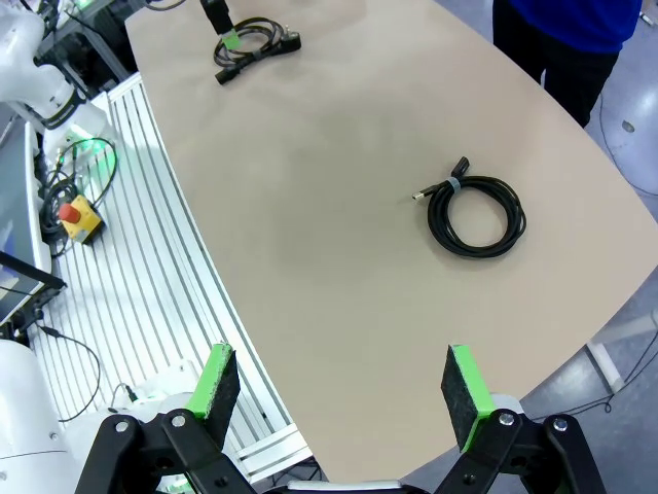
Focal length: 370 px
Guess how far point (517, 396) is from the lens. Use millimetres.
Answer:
It's 384 mm away.
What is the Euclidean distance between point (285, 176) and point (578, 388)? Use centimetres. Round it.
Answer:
Somewhere around 135 cm.
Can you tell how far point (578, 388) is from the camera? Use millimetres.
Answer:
1144 mm or so.
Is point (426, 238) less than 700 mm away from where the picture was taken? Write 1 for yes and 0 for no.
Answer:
1
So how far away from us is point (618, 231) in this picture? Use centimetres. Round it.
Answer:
Its depth is about 42 cm.
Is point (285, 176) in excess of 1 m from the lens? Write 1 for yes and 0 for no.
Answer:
0
